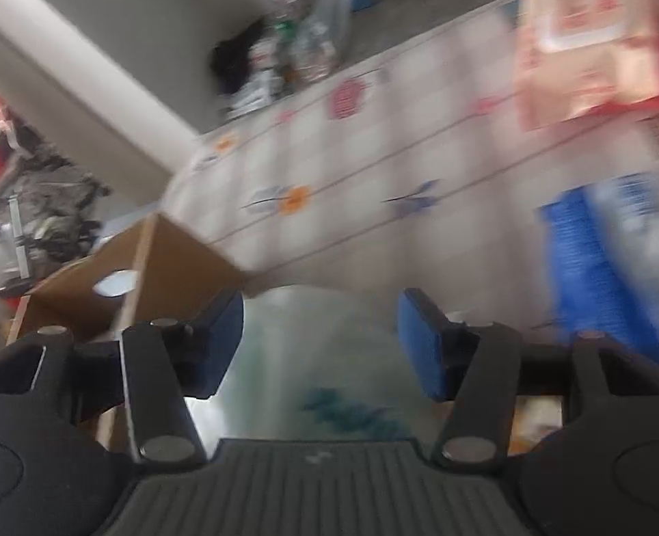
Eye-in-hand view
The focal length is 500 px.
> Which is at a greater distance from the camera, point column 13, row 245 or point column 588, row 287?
Point column 13, row 245
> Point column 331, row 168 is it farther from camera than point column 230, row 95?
No
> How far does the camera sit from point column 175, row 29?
About 1.7 m
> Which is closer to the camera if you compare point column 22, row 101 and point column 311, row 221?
Point column 311, row 221
